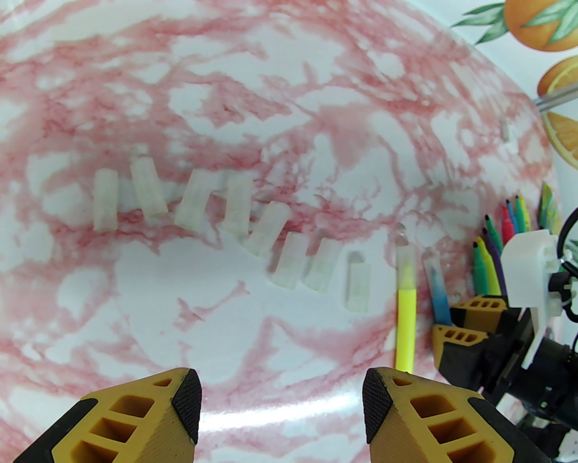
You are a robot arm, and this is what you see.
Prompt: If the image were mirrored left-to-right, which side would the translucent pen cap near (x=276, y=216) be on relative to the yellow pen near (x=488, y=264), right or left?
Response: Right

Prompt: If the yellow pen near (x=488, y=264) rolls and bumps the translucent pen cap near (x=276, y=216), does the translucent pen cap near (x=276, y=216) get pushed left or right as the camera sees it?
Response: Left

